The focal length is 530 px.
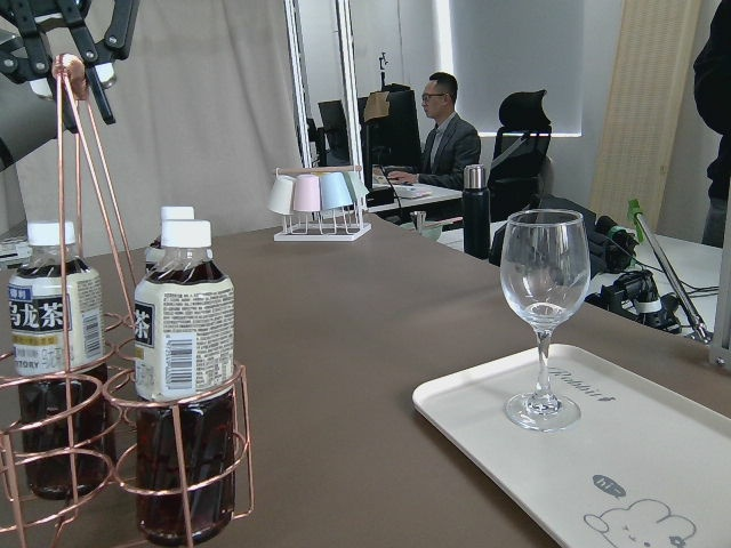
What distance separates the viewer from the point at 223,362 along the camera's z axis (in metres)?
0.33

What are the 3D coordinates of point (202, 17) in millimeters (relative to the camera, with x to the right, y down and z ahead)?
(-590, -917, 1897)

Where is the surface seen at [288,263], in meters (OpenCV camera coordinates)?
(-0.171, -0.020, 1.152)

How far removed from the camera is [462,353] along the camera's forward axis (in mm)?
668

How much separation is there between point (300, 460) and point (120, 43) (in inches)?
15.02

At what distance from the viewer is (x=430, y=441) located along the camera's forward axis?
1.638 ft

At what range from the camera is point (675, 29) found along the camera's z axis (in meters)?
2.44

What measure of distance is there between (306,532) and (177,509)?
114mm

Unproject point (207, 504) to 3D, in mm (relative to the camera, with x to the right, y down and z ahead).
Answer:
(-101, 147, 334)

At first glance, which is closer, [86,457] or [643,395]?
[86,457]

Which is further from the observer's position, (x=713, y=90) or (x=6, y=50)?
(x=713, y=90)

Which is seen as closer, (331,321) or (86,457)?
(86,457)

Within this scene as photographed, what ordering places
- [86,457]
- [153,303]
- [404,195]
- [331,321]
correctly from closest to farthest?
[153,303] → [86,457] → [331,321] → [404,195]

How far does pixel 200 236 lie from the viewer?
1.085ft

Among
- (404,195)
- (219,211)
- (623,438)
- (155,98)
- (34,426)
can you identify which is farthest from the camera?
(404,195)

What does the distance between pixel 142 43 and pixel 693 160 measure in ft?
8.04

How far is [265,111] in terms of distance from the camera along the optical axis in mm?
2020

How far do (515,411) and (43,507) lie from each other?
0.44 m

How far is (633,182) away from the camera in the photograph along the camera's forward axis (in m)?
2.70

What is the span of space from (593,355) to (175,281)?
0.48 metres

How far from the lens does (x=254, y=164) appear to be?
6.772 feet

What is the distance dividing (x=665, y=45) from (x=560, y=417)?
2631 millimetres

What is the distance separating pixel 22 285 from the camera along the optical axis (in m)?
0.38
